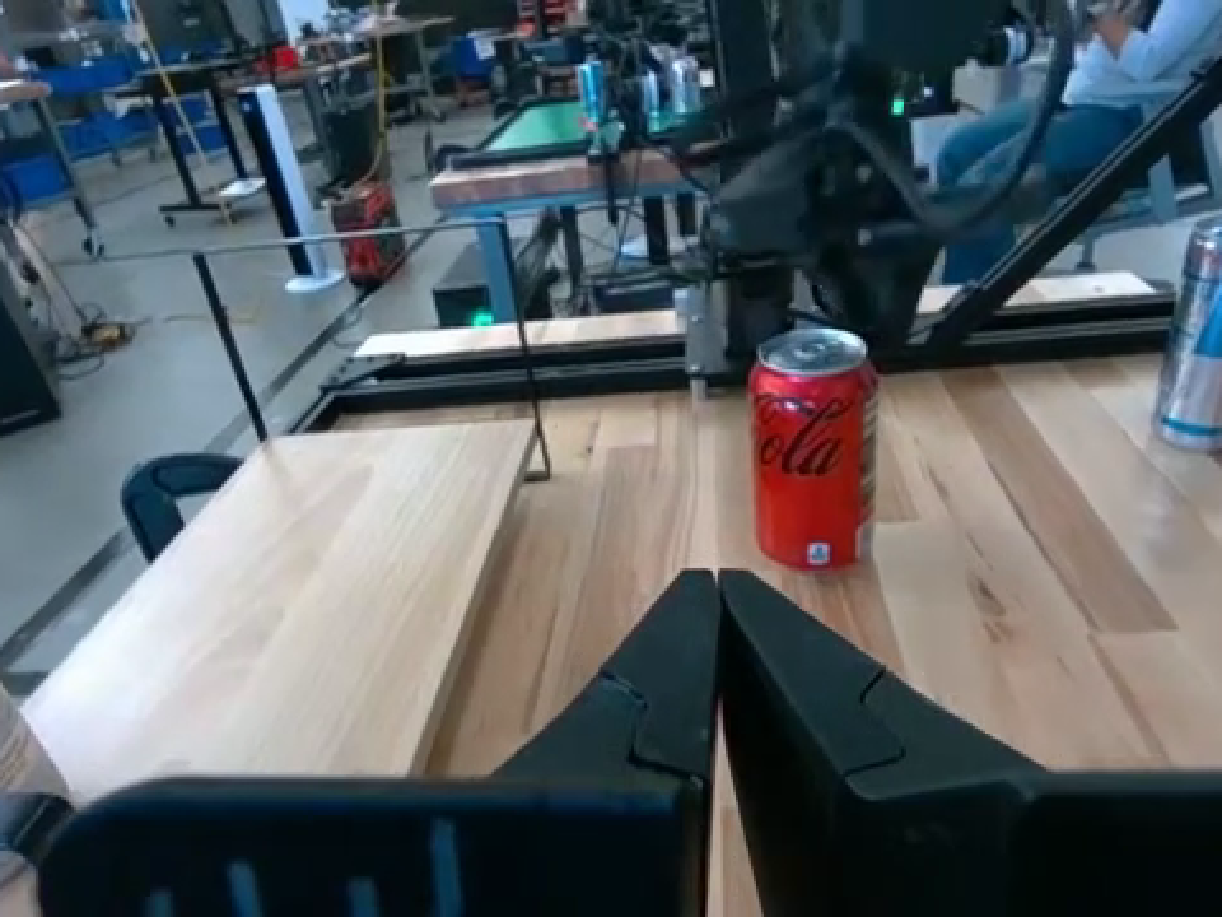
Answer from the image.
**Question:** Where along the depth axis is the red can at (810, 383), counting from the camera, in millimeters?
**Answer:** 396 mm

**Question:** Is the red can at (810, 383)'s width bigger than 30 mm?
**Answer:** Yes

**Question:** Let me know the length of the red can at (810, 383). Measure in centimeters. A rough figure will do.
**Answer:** 13 cm

